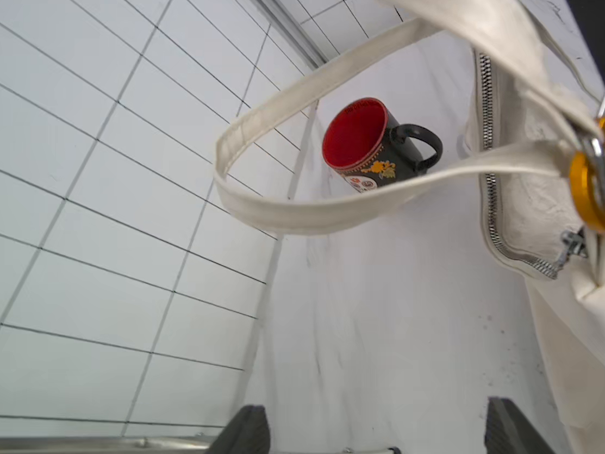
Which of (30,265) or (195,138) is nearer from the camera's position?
(30,265)

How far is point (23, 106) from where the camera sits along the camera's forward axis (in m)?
0.437

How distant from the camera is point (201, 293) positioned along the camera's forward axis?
0.563m

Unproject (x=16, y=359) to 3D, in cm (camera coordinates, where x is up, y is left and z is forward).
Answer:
(-11.9, 27.1, 41.4)

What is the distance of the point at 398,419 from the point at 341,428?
7.4 cm

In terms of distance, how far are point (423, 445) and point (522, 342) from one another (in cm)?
13.8

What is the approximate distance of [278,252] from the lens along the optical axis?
626 mm

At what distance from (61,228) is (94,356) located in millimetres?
139

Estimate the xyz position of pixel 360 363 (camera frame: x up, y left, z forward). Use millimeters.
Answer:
(-153, -74, 443)

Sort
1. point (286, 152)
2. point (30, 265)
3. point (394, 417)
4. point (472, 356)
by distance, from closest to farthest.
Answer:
point (472, 356) < point (394, 417) < point (30, 265) < point (286, 152)

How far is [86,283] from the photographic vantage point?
0.463m

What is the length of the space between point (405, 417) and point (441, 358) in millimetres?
70

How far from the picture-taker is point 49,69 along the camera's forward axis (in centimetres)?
45.6

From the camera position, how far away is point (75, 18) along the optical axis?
47.6cm

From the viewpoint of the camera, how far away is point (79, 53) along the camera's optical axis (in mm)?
475

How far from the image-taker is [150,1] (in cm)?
54.1

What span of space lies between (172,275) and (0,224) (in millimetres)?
180

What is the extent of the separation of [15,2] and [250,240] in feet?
1.247

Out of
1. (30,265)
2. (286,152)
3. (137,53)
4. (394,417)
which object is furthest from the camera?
(286,152)

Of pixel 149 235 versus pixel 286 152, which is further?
pixel 286 152

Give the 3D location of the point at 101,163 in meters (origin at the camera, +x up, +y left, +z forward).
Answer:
(0.072, 0.234, 0.484)

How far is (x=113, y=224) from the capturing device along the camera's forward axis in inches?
19.17
